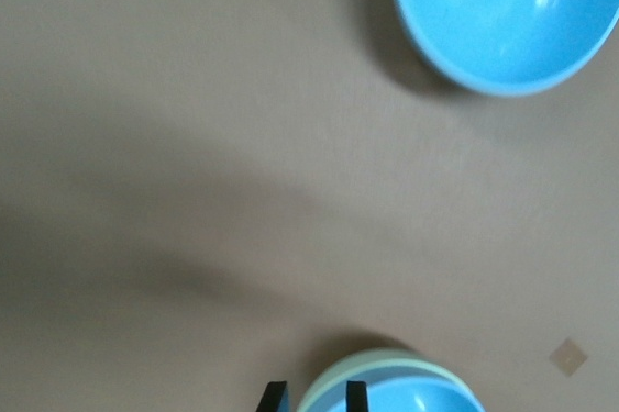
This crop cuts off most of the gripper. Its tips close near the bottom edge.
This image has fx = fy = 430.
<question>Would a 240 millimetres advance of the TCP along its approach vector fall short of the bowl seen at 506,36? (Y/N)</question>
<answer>N</answer>
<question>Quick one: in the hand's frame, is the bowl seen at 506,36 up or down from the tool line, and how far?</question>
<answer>up by 182 millimetres</answer>
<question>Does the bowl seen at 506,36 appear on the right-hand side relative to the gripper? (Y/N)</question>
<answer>Y</answer>
